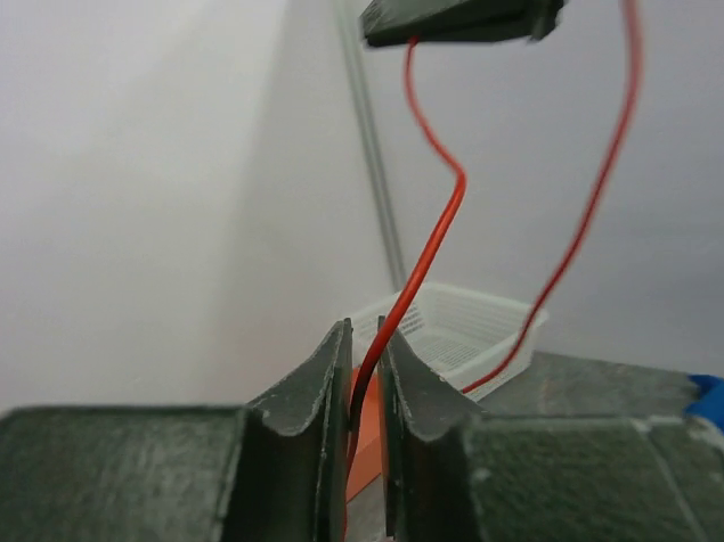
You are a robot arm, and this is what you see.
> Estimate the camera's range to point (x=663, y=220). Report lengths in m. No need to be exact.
0.67 m
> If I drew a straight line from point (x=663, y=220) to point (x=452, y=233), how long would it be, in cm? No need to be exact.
37 cm
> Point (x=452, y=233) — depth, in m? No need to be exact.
0.92 m
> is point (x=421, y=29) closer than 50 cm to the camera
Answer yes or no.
yes
